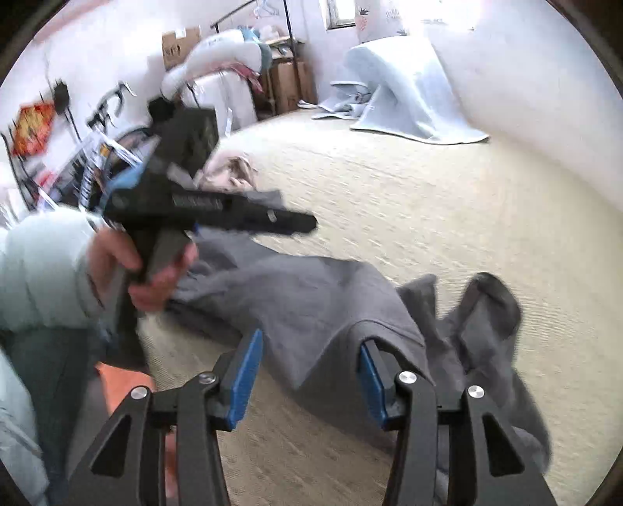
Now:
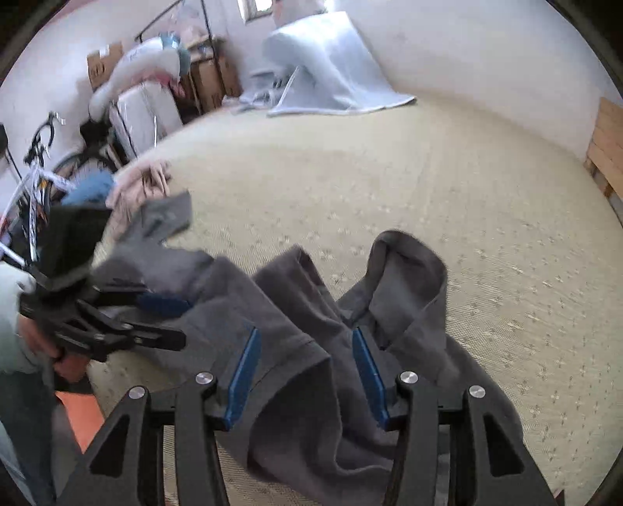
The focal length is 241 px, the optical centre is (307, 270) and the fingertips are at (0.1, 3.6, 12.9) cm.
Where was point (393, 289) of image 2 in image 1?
[481, 324]
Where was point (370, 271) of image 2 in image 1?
[462, 305]
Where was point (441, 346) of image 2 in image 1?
[510, 374]
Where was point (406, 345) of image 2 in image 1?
[488, 372]
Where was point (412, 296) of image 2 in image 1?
[494, 332]
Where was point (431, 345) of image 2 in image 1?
[504, 374]
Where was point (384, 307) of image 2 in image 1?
[473, 337]
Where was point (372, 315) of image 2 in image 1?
[461, 343]
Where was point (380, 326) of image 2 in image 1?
[467, 353]
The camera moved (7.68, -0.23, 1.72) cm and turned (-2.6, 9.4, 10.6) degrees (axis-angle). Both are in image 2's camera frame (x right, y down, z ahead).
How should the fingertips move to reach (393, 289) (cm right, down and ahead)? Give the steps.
In image 1: (481, 324)
Lens distortion: too large to triangulate
Depth ≈ 22.5 cm
Right of the camera ≈ 8.4 cm
Down from the camera ≈ 1.9 cm
Offset = (right, down, depth) - fingertips = (8.4, 1.9, 22.5) - (0.1, 3.6, 12.9) = (8.3, -1.7, 9.6) cm
Would closing now pinch that exact spot? no
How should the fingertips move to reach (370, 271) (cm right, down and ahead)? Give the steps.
In image 1: (462, 305)
Lens distortion: too large to triangulate
Depth ≈ 24.8 cm
Right of the camera = (x - centre x) · depth / focal length = (370 - 307) · 24.8 / 241 = 6.5 cm
Down from the camera = (y - centre y) · depth / focal length = (271 - 270) · 24.8 / 241 = 0.1 cm
Offset = (right, down, depth) - fingertips = (6.5, 0.1, 24.8) - (0.1, 3.6, 12.9) = (6.4, -3.5, 11.9) cm
Would closing now pinch that exact spot? no
